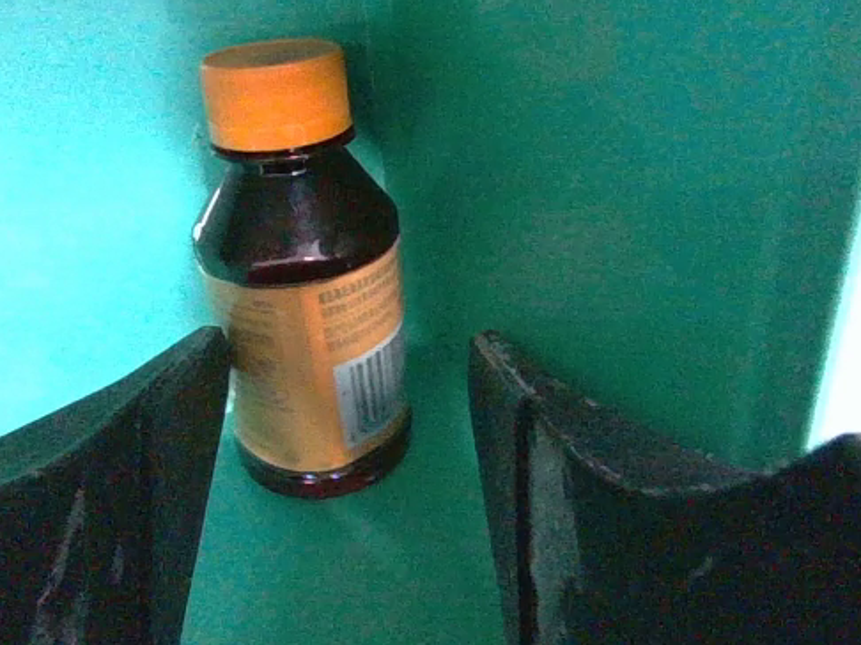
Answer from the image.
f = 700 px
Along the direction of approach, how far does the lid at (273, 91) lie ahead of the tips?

The lid at (273, 91) is 0.6 inches ahead.

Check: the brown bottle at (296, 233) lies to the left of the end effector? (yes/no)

Yes.

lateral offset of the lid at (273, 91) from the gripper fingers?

Just about 0.6 inches left.

